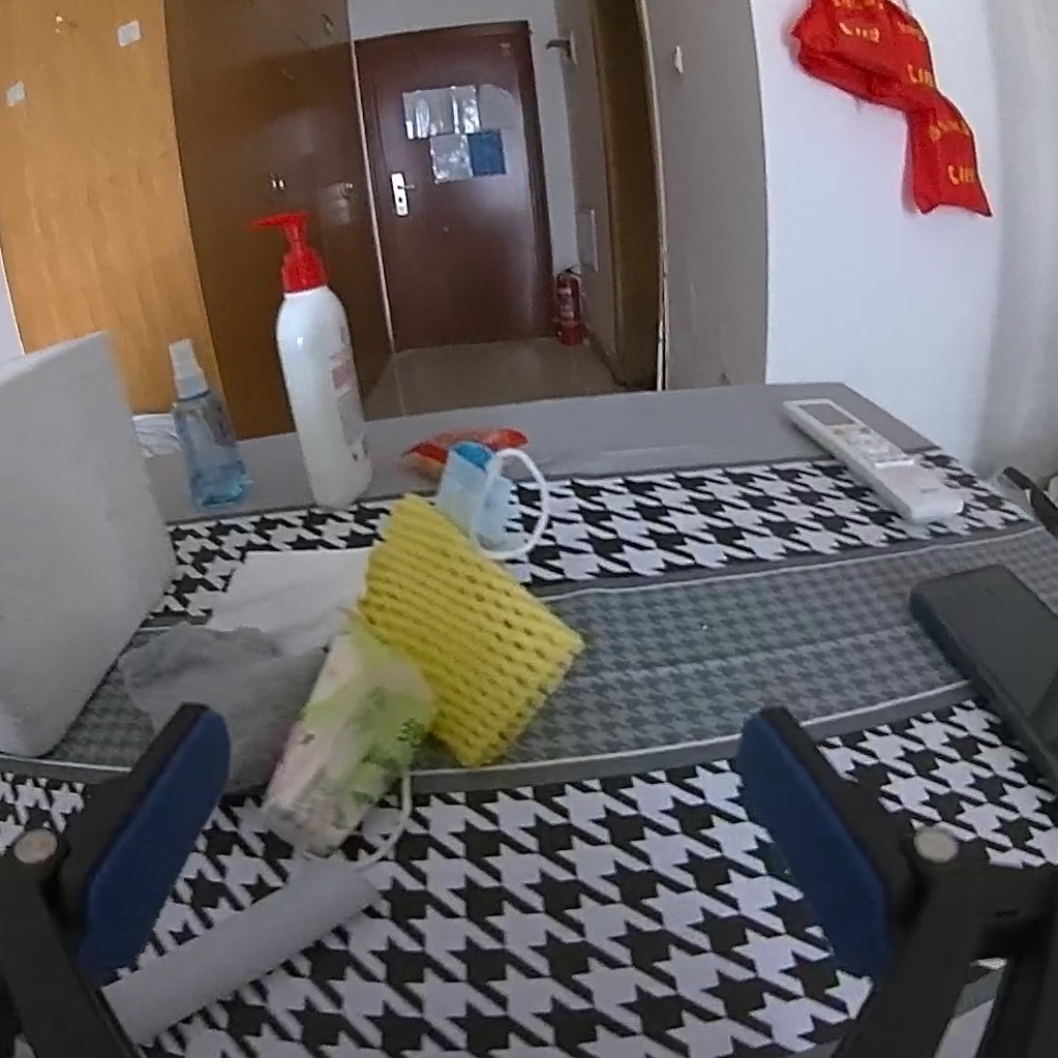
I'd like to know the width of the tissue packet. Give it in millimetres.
43
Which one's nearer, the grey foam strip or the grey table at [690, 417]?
grey foam strip
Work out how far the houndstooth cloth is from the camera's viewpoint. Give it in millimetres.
170
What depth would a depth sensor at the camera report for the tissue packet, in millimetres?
202
